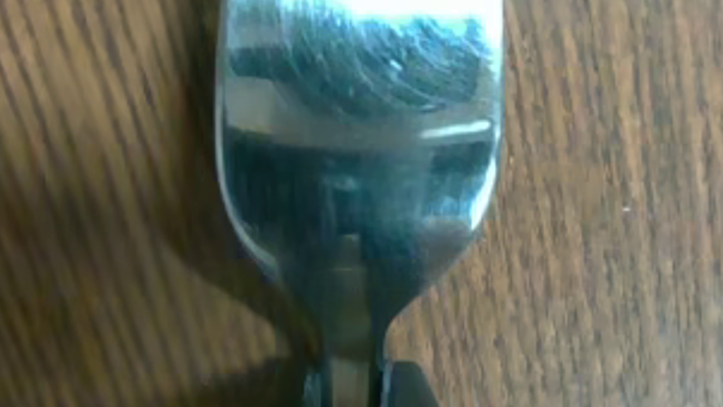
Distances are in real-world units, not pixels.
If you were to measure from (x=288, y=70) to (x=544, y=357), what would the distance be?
4.9 centimetres

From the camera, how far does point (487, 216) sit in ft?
0.307

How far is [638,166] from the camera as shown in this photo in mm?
92

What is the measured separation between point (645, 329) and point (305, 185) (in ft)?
0.156

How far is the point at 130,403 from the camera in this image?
0.328ft

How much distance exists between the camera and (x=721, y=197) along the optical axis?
94 mm

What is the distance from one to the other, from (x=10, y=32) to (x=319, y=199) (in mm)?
39

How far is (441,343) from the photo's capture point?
3.90 inches

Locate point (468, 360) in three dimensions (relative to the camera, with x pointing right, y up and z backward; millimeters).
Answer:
(13, -19, -100)

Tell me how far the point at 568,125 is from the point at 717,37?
0.063 feet

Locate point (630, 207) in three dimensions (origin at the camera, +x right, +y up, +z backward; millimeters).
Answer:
(32, 0, -94)

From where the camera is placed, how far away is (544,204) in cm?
9.3

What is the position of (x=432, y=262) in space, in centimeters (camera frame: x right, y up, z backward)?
(0.8, -0.6, -8.8)

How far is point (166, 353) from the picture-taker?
9.8 cm

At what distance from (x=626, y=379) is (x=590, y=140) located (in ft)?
0.106

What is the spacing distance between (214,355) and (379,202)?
30 mm

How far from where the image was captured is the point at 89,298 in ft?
0.311

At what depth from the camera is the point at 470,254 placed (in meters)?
0.095
